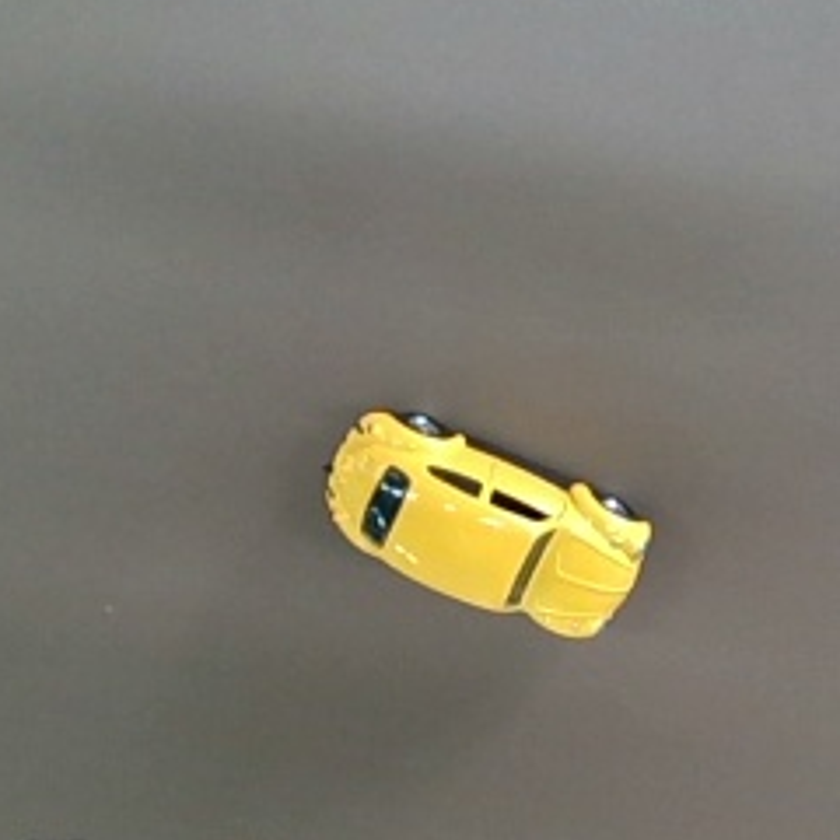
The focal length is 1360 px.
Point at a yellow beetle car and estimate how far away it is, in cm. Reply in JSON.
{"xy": [456, 516], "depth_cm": 42.2}
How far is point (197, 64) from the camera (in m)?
0.418
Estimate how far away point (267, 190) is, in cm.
42.9
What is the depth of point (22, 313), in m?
0.439
